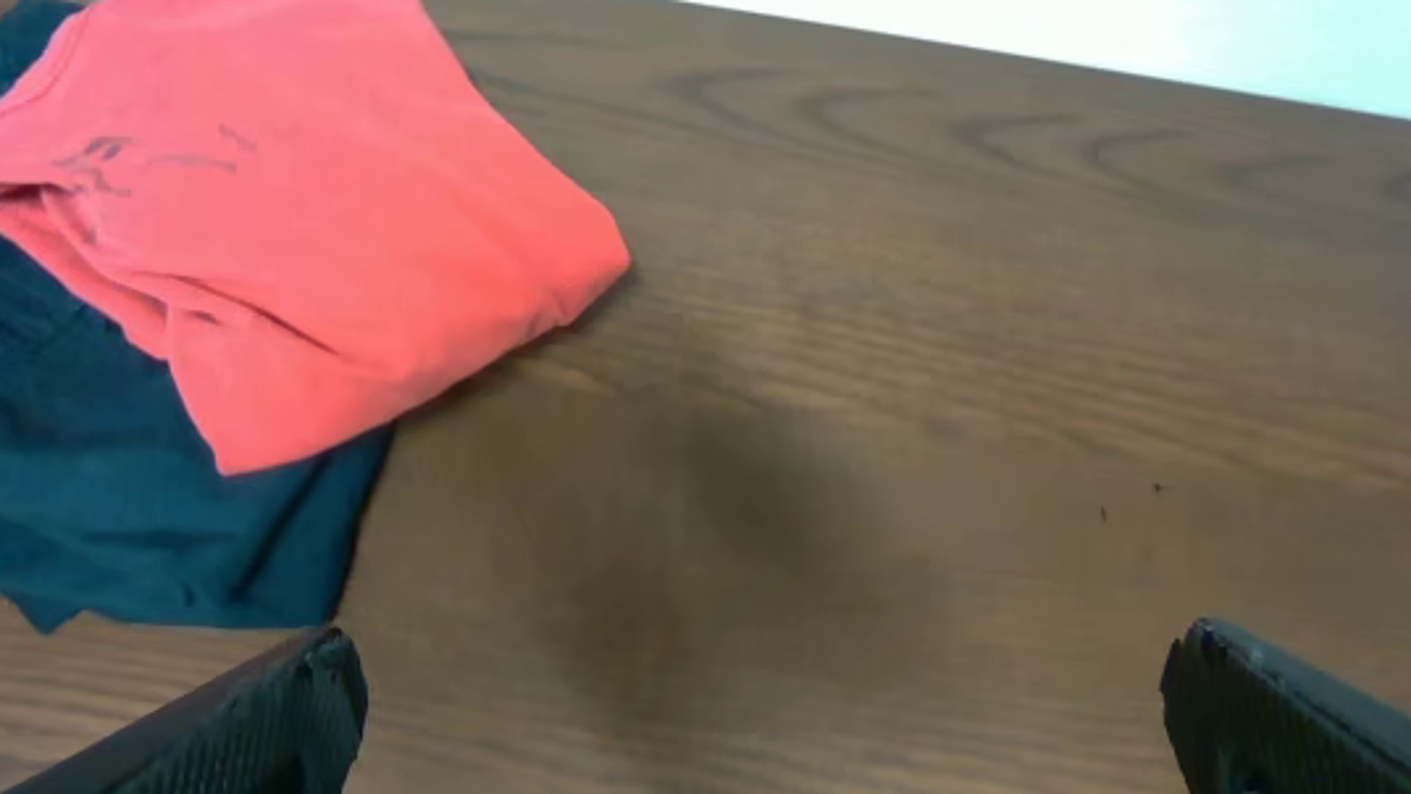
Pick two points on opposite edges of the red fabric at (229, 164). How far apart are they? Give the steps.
True span ≈ 23.3 cm
Edges: (90, 7), (433, 395)
Span in pixels = √((433 - 90)² + (395 - 7)²) = 518 px
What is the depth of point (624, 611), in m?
0.378
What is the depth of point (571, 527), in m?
0.397
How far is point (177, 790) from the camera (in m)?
0.066
